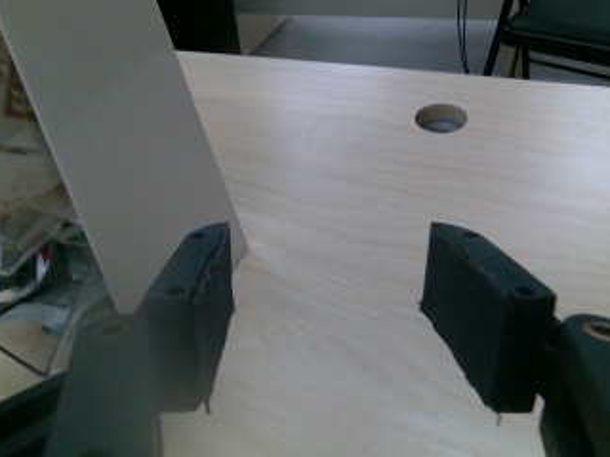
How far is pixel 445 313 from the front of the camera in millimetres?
92

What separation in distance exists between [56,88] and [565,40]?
1114 mm

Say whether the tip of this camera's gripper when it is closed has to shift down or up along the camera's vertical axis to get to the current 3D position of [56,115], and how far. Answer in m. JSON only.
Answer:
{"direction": "up", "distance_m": 0.053}

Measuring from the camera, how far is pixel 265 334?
0.283 meters

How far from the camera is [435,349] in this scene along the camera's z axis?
259 mm

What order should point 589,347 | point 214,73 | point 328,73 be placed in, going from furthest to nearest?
point 214,73
point 328,73
point 589,347

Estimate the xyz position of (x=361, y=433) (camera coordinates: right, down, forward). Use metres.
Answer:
(0.032, 0.116, 0.234)

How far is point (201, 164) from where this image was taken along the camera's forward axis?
25.8 cm

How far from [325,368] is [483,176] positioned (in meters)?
0.210

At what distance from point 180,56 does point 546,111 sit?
47.9cm

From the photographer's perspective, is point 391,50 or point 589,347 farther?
point 391,50

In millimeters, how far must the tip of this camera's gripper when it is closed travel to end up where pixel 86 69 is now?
138

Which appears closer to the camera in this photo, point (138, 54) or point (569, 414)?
point (569, 414)

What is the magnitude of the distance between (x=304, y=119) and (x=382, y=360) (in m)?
0.279

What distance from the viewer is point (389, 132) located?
410 mm

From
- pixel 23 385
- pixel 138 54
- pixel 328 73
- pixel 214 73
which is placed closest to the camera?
pixel 138 54

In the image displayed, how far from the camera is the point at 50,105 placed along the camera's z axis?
16.3 centimetres

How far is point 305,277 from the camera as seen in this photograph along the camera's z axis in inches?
12.22

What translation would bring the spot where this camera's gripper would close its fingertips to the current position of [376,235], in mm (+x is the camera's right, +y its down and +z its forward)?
(50, -1, 214)

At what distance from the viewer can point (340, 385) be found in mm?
253

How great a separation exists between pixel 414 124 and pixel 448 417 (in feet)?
0.903

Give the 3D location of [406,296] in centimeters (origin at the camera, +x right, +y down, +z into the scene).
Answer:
(7.0, 4.7, 28.7)

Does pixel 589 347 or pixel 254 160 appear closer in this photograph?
pixel 589 347

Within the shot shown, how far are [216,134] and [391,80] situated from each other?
0.675 feet

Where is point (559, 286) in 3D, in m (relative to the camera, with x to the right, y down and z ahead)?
(0.167, 0.038, 0.275)

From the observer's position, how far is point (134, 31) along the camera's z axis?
190 mm

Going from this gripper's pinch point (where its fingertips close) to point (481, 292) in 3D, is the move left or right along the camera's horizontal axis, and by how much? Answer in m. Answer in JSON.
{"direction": "right", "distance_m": 0.027}
